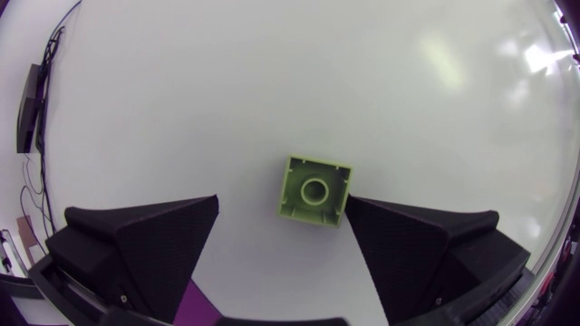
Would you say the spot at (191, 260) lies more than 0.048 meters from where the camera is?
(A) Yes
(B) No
(A) Yes
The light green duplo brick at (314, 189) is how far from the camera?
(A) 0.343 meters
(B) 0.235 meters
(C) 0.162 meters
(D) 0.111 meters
(D) 0.111 meters
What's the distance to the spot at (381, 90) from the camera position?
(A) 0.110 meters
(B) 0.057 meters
(A) 0.110 meters
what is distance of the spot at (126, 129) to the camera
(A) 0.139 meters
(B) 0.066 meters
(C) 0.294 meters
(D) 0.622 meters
(A) 0.139 meters
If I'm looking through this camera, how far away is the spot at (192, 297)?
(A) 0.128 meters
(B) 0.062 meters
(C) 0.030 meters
(A) 0.128 meters
